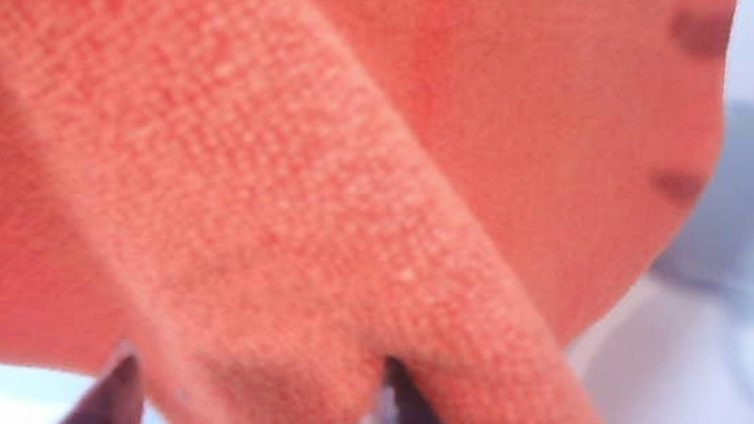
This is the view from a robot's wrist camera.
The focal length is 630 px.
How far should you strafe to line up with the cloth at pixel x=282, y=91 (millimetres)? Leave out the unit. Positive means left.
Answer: -4
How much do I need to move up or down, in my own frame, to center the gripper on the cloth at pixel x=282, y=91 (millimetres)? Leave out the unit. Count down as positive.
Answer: -45
